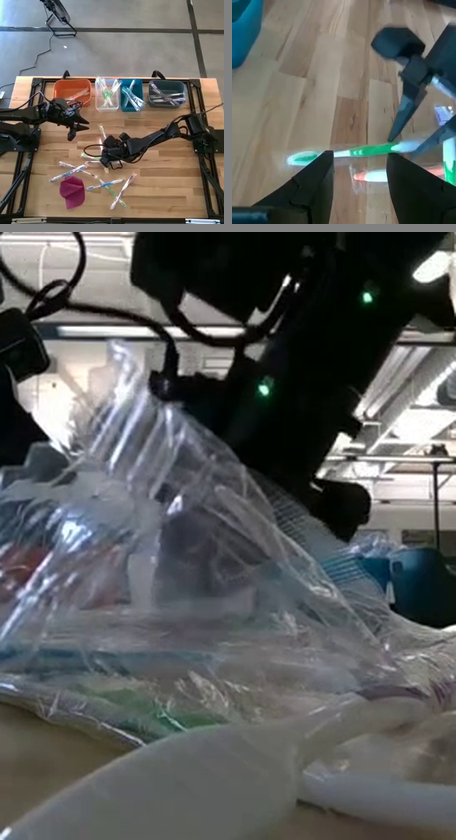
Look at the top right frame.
TCP approach offset of the green toothbrush located at [353, 152] (metres) ... 0.134
